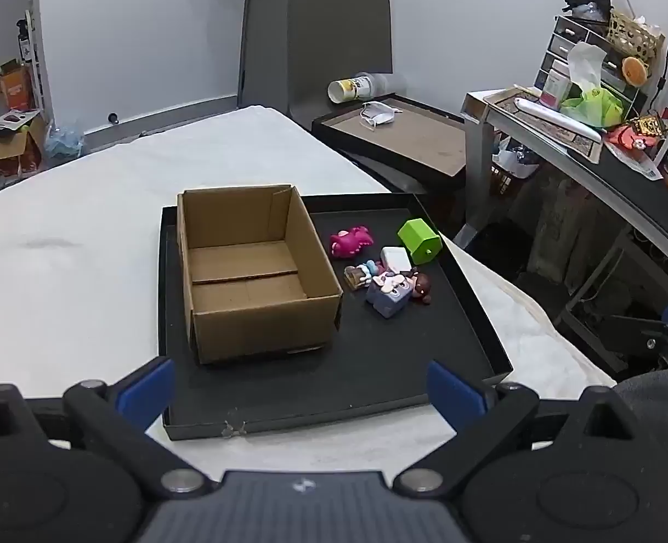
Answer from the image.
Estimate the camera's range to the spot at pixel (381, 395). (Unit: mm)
approximately 450 millimetres
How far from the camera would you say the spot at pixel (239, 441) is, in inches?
approximately 14.9 inches
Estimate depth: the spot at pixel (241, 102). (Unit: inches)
approximately 73.2 inches
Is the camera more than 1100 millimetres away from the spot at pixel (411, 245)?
no
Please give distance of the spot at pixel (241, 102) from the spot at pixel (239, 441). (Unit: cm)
approximately 182.3 centimetres
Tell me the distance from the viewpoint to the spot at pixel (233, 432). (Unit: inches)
approximately 14.9 inches
